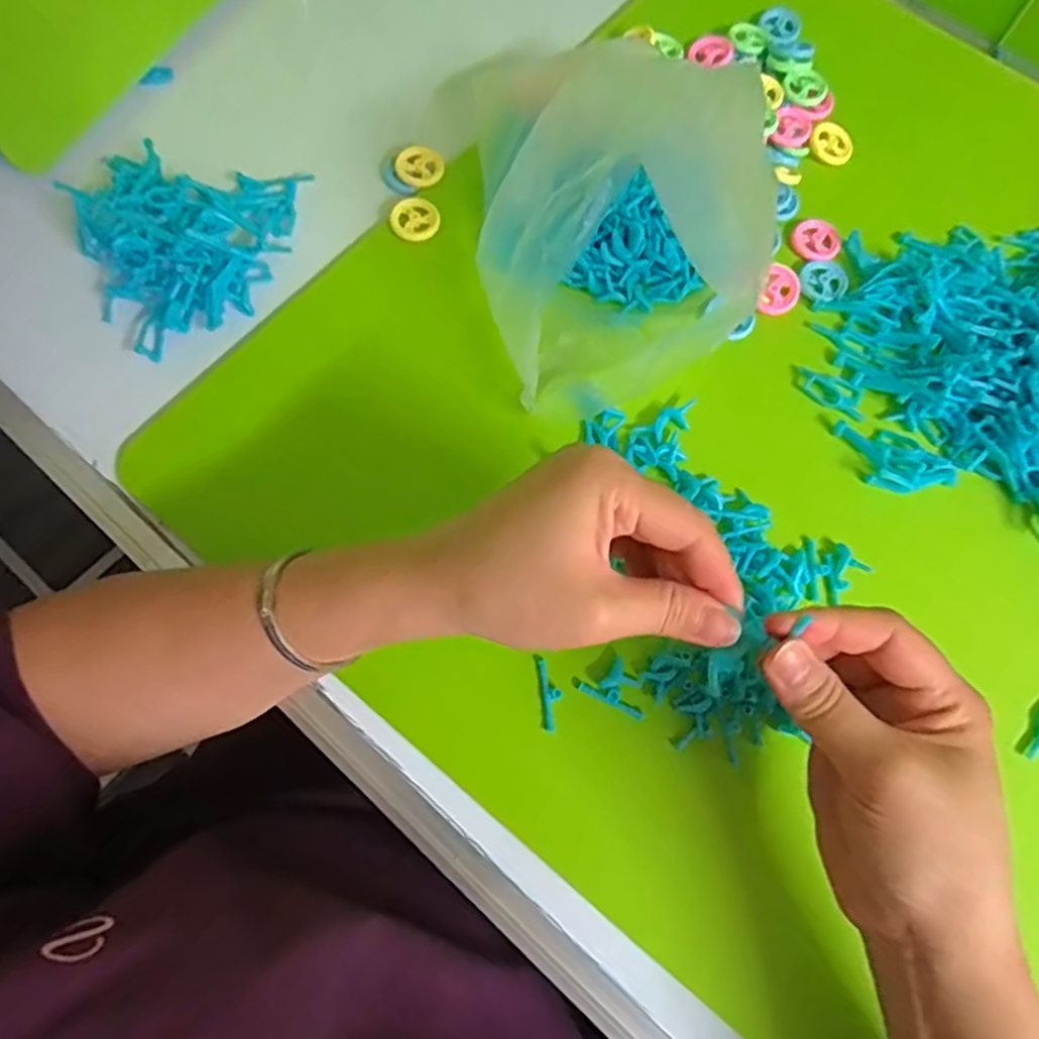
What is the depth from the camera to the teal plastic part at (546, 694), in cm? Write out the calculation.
Opposite edges: (542, 656), (551, 733)
Physical size parallel to the image plane ≈ 3.7 cm
Size in the image = √((551 - 542)² + (733 - 656)²) = 78 px
Focal length ≈ 690 px
Depth = focal length · physical size / size in the image = 690 · 3.7 / 78 = 32.7 cm
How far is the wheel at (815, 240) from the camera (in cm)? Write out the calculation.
Opposite edges: (788, 240), (841, 241)
Physical size parallel to the image plane ≈ 3.2 cm
Size in the image = √((841 - 788)² + (241 - 240)²) = 53 px
Depth = focal length · physical size / size in the image = 690 · 3.2 / 53 = 41.7 cm
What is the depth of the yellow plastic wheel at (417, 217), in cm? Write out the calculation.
Opposite edges: (388, 219), (440, 219)
Physical size parallel to the image plane ≈ 3.1 cm
Size in the image = 440 - 388 = 52 px
Depth = focal length · physical size / size in the image = 690 · 3.1 / 52 = 41.1 cm
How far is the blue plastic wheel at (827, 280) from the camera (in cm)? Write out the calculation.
Opposite edges: (799, 282), (849, 282)
Physical size parallel to the image plane ≈ 2.9 cm
Size in the image = 849 - 799 = 50 px
Depth = focal length · physical size / size in the image = 690 · 2.9 / 50 = 40.0 cm
